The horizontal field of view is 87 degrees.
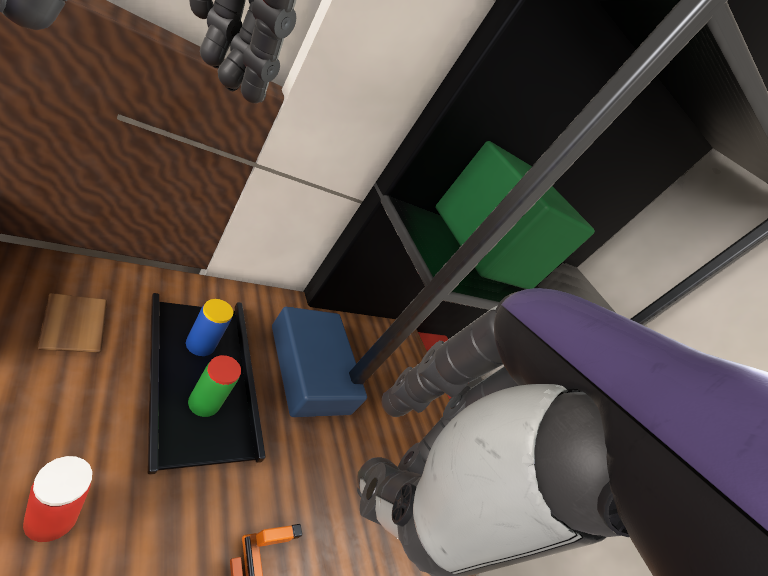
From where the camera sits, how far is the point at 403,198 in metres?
1.063

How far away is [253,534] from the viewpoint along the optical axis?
2.435 ft

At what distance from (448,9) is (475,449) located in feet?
3.048

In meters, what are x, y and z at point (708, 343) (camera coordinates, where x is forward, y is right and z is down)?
(1.360, 1.082, 0.185)

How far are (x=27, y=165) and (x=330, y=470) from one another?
0.876 m

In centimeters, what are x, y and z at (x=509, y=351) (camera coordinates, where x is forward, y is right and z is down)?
(17.6, 5.4, 2.7)

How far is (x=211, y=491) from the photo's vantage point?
0.763m

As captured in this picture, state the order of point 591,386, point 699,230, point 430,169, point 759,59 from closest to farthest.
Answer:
1. point 591,386
2. point 430,169
3. point 759,59
4. point 699,230

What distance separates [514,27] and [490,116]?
0.185m

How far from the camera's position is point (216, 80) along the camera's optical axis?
788 millimetres

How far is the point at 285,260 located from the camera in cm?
118.5

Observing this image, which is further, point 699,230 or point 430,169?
point 699,230

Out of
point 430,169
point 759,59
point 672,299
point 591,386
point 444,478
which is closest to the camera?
point 591,386

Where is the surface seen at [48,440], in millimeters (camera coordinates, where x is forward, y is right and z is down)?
(679, -558, 254)

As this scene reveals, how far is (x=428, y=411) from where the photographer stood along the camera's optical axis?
4.084 ft

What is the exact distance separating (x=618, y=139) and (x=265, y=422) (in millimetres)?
1210

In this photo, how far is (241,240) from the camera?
1.080 meters

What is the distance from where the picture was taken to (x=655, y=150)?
1.254 metres

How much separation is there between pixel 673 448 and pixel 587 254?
167.8 cm

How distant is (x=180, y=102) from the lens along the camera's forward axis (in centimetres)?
79.6

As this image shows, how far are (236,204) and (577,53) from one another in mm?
862

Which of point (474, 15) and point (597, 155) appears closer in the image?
point (474, 15)

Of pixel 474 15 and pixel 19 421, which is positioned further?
pixel 474 15
